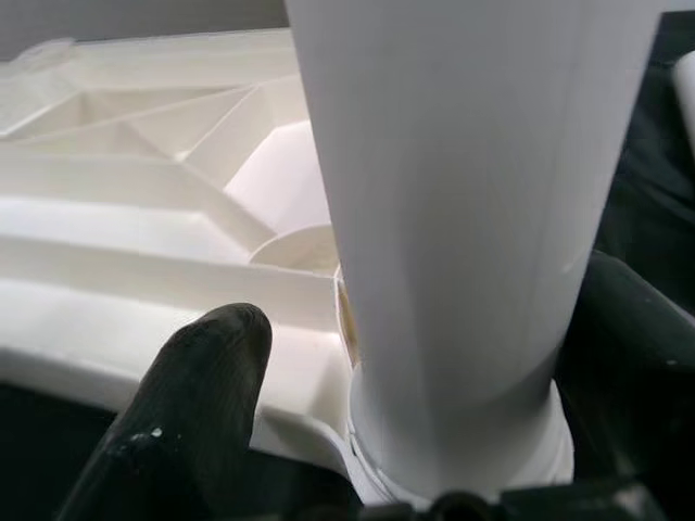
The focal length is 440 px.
**How far off is the spot at <185, 378> from whoever took this picture (cm)? Just the number.**
6.6

**Distance from the spot at <545, 389> to the spot at <660, 157> (cm)? Just the number.**
29.3

**Between the spot at <251, 90> and the spot at <205, 189>, how far is it (cm)? Just the number.**
12.1

**How far apart, point to point, are the spot at <185, 378> and the spot at <142, 103> (cm)? Just the number.**
26.5

